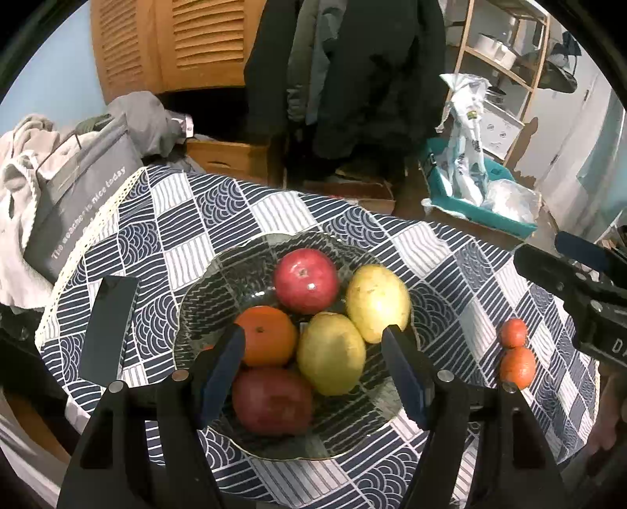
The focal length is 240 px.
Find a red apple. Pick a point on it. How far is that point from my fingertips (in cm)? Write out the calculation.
Where the fingertips would meet: at (311, 326), depth ≈ 13.1 cm
Red apple: at (306, 280), depth ≈ 23.5 cm
Ahead = object depth − fingertip depth = 23.5 − 13.1 = 10.4 cm
Right of the fingertips ≈ -0.5 cm
Down from the fingertips ≈ -1.9 cm
Distance = √(ahead² + right² + down²) = √(10.4² + (-0.5)² + (-1.9)²) = 10.6 cm
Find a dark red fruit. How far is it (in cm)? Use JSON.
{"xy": [272, 401], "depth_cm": 16.6}
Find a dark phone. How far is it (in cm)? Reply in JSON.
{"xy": [110, 321], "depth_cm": 22.5}
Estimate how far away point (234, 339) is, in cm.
9.6
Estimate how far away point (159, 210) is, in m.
0.332
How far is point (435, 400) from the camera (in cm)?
6.3
